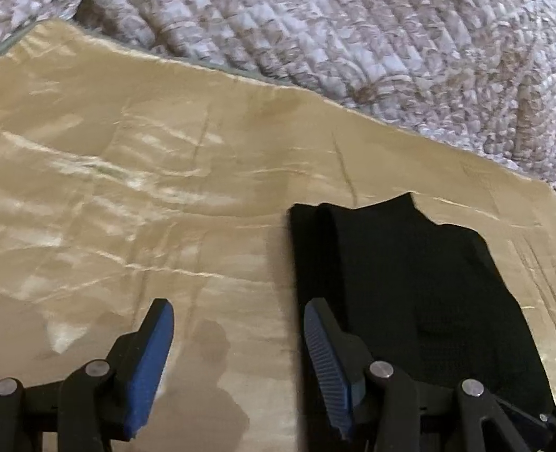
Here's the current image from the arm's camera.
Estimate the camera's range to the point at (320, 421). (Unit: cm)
roughly 14 cm
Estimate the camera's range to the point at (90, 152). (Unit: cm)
roughly 22 cm
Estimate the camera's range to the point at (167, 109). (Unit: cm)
roughly 29 cm
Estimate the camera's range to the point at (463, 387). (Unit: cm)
roughly 7 cm
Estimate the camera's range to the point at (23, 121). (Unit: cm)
roughly 20 cm
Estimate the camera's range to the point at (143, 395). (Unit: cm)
roughly 7 cm
